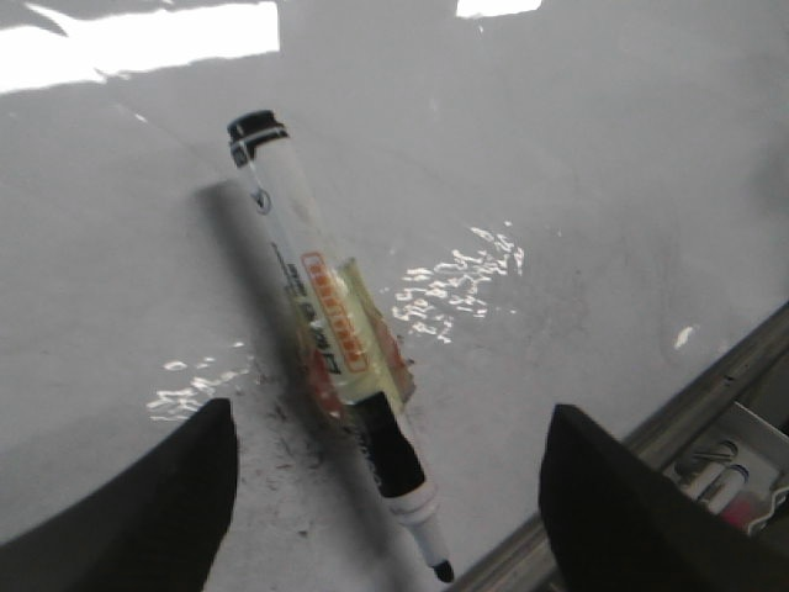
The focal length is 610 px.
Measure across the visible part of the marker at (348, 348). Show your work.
Physical size ≈ 13.0 cm
Edge pixels: (259, 111), (429, 565)
Size in the image = sqrt((429 - 259)^2 + (565 - 111)^2) = 485 px
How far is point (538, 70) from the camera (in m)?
0.27
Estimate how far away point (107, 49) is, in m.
0.17
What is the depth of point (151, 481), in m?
0.08
